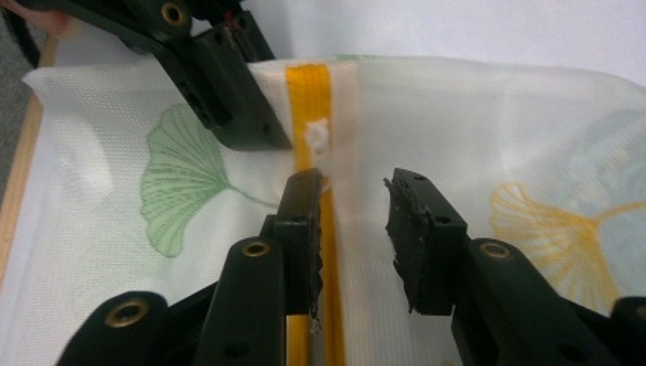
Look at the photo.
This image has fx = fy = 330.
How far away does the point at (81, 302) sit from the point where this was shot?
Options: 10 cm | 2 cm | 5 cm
10 cm
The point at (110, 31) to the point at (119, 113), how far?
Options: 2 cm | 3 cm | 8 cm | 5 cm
5 cm
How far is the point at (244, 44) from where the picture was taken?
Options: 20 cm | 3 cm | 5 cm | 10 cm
10 cm
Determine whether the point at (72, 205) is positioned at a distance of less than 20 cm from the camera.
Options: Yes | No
Yes
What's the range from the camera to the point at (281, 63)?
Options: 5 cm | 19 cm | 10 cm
10 cm
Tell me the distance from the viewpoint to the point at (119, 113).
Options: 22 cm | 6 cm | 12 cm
12 cm
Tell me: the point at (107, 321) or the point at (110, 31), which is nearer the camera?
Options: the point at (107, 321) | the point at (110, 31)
the point at (107, 321)
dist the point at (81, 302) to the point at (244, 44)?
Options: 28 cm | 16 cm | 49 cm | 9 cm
9 cm
